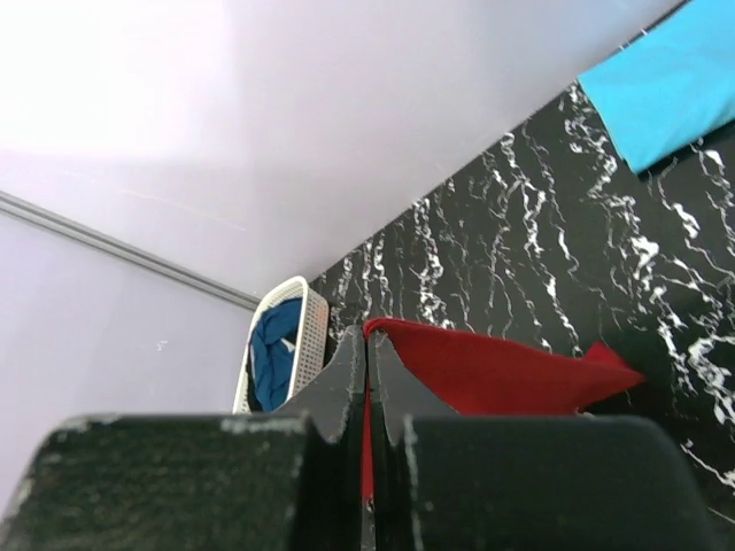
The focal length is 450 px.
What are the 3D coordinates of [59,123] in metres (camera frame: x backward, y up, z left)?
(-0.766, 0.271, 0.539)

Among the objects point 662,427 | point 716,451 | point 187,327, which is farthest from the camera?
point 187,327

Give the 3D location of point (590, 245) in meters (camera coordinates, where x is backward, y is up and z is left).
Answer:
(-0.607, 0.048, -0.297)

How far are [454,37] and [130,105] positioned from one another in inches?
21.21

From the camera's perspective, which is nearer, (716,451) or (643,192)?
(716,451)

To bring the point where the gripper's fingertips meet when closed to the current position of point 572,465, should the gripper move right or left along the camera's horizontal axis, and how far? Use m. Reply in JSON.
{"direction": "right", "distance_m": 0.016}

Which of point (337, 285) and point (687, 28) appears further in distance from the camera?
point (337, 285)

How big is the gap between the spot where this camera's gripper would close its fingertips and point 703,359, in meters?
0.466

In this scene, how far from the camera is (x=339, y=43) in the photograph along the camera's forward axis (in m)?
0.681

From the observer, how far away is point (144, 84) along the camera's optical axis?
0.717 metres

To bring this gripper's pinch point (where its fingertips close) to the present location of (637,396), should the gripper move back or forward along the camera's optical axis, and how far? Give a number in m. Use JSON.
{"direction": "forward", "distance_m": 0.342}

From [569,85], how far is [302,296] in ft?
2.263

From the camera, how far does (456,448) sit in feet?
0.108

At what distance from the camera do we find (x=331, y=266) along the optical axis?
3.703ft

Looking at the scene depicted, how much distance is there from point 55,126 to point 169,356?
1.658 feet

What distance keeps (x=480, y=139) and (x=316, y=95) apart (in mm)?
313

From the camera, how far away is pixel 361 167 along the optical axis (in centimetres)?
87.8

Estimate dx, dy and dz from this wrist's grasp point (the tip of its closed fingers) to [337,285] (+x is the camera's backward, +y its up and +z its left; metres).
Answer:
(-0.923, 0.008, 0.082)

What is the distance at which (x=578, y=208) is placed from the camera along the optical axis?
64.5cm

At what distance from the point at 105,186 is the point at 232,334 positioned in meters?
0.450

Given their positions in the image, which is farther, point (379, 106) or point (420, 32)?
point (379, 106)

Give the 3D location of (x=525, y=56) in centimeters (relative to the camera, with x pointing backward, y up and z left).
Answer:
(-71.3, 35.8, -24.5)

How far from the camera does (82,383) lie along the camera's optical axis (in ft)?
2.829

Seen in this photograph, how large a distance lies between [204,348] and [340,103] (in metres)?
0.657

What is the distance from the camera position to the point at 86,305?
93.0 cm

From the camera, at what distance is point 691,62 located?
1.879 ft

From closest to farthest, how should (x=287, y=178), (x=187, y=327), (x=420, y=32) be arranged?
(x=420, y=32), (x=287, y=178), (x=187, y=327)
